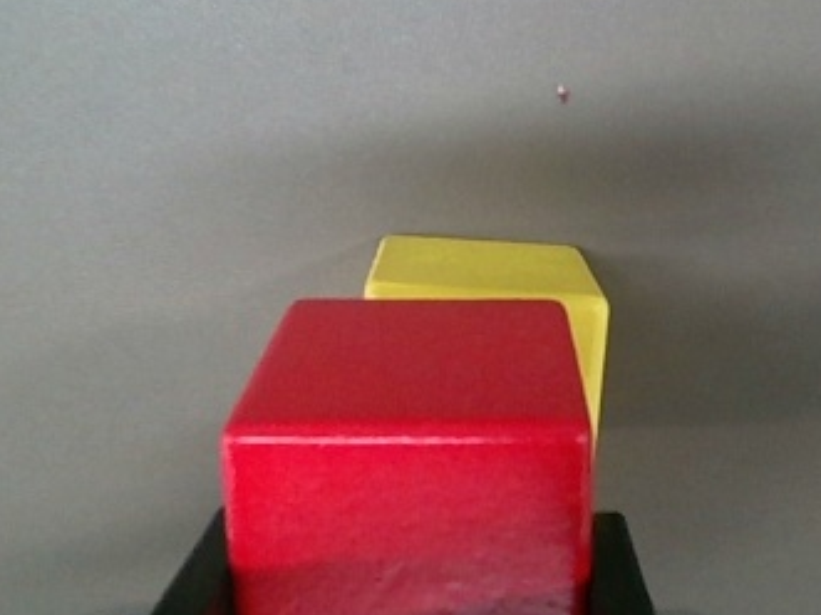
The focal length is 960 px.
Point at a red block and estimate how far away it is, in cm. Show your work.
Pixel: (408, 440)
Edges: (226, 513), (589, 513)
Size in pixels = 589 − 226 = 363 px
Real size ≈ 5.0 cm
Distance = focal length × real size ÷ size in pixels = 960 × 5.0 ÷ 363 = 13.2 cm
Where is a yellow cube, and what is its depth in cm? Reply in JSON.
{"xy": [412, 266], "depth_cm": 21.6}
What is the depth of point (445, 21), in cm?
23.1
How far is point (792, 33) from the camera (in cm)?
23.4
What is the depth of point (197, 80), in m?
0.23
